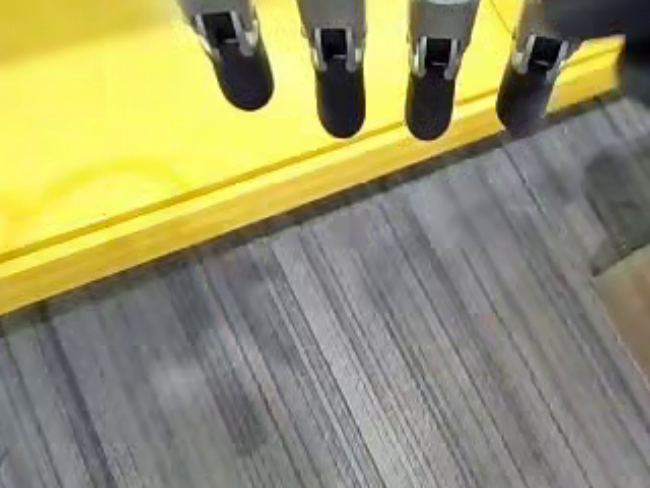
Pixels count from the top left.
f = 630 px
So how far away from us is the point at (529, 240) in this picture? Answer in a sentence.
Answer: It's about 69 cm away.
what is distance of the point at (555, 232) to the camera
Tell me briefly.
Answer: 70 cm.
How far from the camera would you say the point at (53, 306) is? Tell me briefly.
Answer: Estimated at 60 cm.
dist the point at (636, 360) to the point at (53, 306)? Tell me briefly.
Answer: Just about 59 cm.
